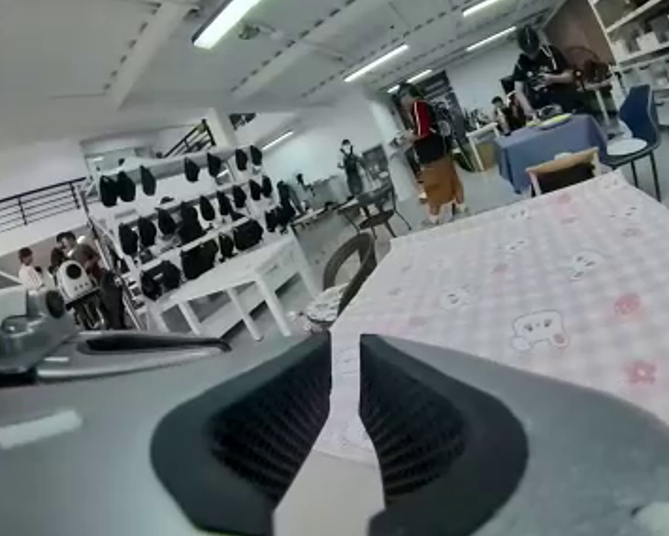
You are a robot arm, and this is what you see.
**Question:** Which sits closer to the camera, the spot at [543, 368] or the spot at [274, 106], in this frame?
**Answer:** That would be the spot at [543, 368].

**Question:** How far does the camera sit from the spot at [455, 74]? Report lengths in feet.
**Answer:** I'd say 14.2 feet.

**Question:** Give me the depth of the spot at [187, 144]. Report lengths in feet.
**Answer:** Estimated at 22.9 feet.

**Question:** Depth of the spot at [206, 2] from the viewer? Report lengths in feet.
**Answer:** Estimated at 5.3 feet.

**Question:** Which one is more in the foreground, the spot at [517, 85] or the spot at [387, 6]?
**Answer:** The spot at [517, 85] is closest.

